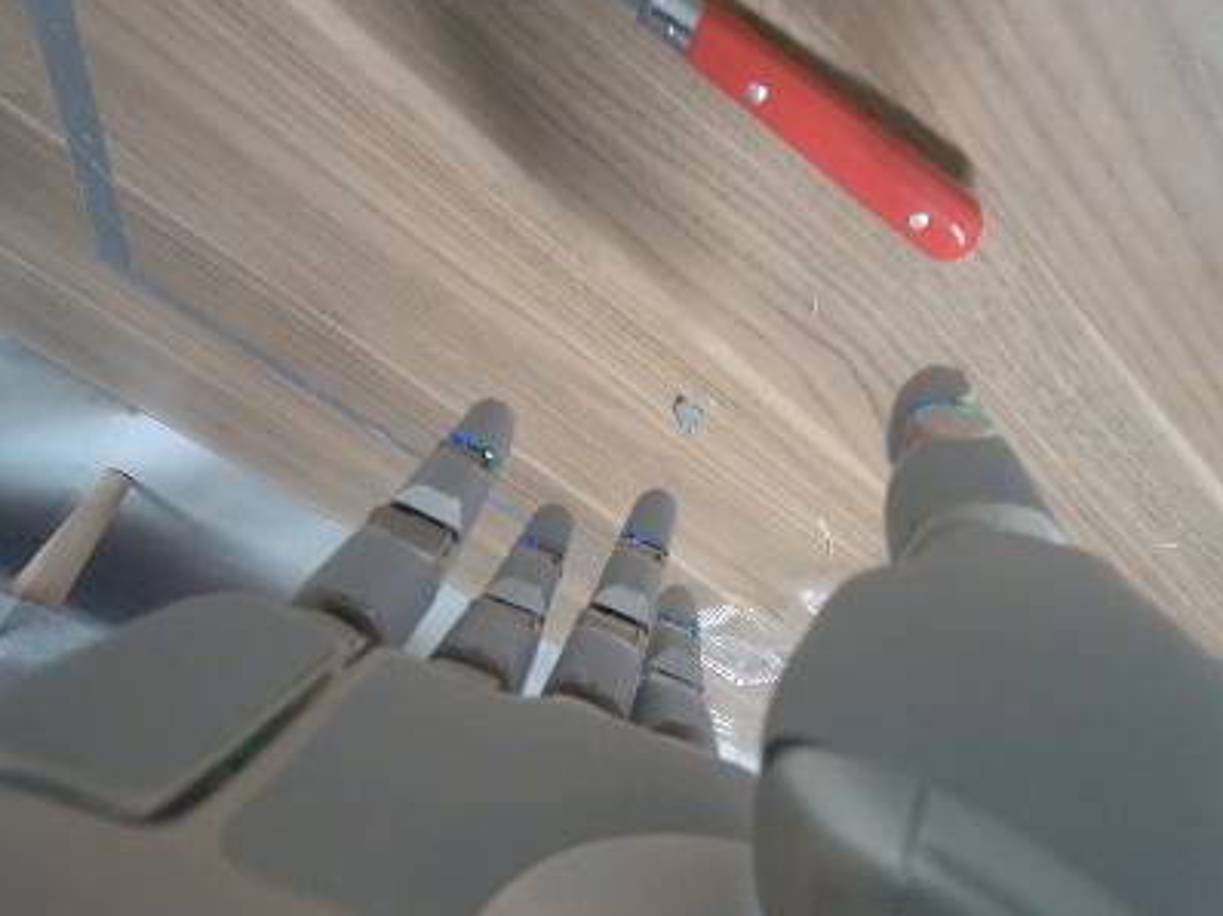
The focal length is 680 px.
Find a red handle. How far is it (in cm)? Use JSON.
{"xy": [852, 149], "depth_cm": 17.3}
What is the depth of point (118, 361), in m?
0.519
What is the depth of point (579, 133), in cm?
21.4
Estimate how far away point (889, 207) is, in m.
0.178
